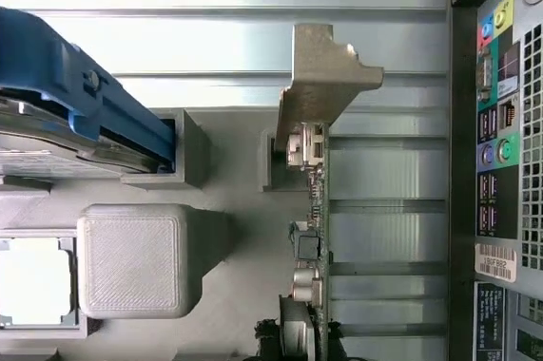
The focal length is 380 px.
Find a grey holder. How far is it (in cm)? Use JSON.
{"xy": [146, 256], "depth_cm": 9.0}
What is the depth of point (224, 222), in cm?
22.1
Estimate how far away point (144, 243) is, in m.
0.090
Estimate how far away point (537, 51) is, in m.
0.168
